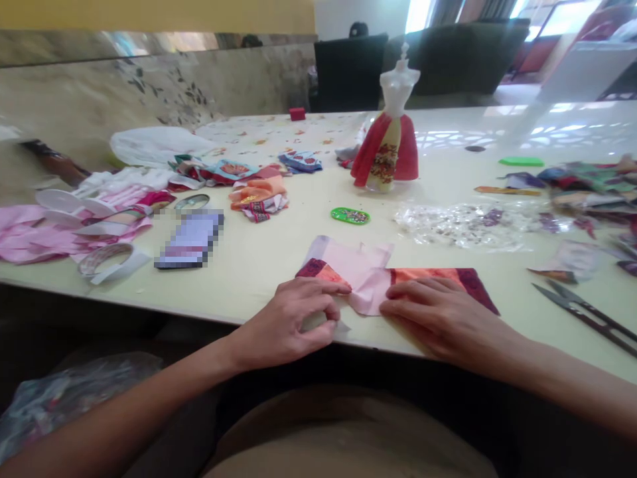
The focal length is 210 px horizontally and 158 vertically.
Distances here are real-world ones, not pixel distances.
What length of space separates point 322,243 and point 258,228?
13.9 centimetres

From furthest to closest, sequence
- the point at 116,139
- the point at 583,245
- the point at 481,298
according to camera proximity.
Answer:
1. the point at 116,139
2. the point at 583,245
3. the point at 481,298

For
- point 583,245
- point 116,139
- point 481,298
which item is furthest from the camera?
point 116,139

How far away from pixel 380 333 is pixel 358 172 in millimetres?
376

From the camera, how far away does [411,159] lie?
421 millimetres

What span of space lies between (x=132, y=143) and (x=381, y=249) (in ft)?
2.764

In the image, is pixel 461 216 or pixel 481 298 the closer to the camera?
pixel 481 298

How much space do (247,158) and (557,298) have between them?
81.4 centimetres

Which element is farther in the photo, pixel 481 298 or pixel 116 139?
pixel 116 139

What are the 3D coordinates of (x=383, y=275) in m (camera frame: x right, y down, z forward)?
(0.092, 0.070, 0.289)

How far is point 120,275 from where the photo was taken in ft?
1.112

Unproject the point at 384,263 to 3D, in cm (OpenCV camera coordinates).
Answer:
(10.0, 4.9, 30.8)

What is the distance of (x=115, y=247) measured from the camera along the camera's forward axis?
381 millimetres

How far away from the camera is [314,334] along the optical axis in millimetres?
196

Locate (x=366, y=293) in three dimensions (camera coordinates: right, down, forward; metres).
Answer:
(0.064, 0.095, 0.269)

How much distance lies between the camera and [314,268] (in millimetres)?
311

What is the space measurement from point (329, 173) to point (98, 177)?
2.122 feet

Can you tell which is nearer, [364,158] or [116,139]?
[364,158]

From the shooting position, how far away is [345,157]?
1.864 feet

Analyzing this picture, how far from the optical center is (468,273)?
0.278m

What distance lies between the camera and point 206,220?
1.414 feet

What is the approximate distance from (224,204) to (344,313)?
1.319ft

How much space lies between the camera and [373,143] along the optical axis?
1.247ft
